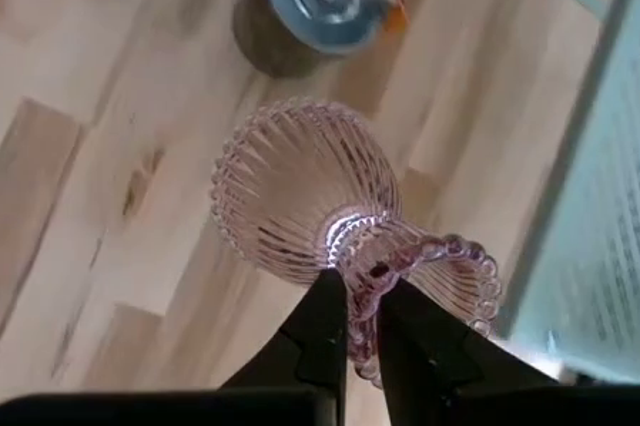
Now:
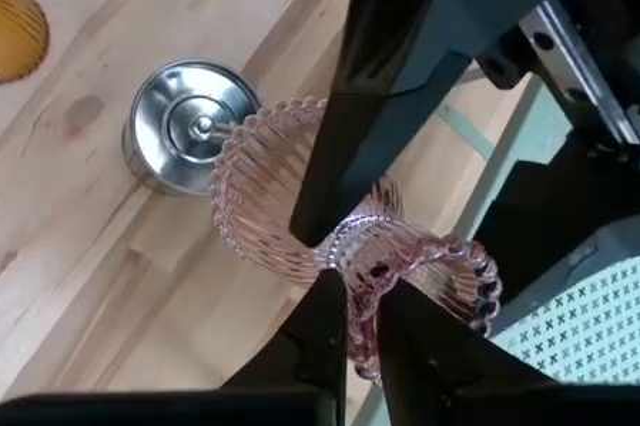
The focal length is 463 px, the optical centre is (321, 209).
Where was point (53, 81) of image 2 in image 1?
out of view
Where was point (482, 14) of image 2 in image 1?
moved
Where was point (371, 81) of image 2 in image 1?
moved
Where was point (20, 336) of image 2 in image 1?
[182, 229]
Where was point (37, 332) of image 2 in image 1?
[195, 223]
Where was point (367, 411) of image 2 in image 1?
[537, 228]
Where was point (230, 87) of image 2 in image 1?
out of view
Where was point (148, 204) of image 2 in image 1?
[268, 91]
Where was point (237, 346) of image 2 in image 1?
hidden
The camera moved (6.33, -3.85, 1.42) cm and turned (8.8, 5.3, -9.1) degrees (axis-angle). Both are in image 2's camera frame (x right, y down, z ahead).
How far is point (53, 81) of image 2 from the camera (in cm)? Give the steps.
In image 1: out of view, so can't triangulate
Depth ~ 30.2 cm
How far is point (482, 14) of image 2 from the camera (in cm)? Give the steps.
In image 1: it moved, so can't triangulate
Depth ~ 9.2 cm
